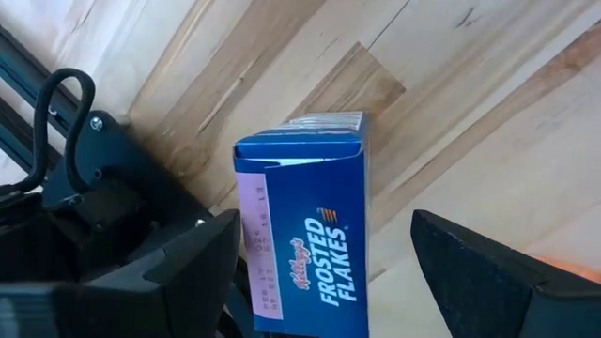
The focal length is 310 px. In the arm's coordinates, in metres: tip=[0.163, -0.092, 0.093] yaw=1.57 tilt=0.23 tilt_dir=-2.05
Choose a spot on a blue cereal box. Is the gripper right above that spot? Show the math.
Blue cereal box: pixel (310, 234)
Where the gripper would land: (330, 224)
Gap right in the picture ≈ -0.004 m
Gap up in the picture ≈ 0.003 m
Picture right, in the arm's axes = (cos(yaw), sin(yaw)) = (cos(1.57), sin(1.57)) = (0.001, 1.000)
Picture up, in the arm's axes = (-sin(yaw), cos(yaw)) = (-1.000, 0.001)
Move = gap right × picture right + gap up × picture up = -0.004 × (0.001, 1.000) + 0.003 × (-1.000, 0.001) = (-0.003, -0.004) m
Goal = tip + move = (0.163, -0.092) + (-0.003, -0.004) = (0.160, -0.096) m
Length of the move = √((-0.003)² + (-0.004)²) = 0.005 m
Lined up (within 0.02 m)? 0.005 < 0.02, so yes
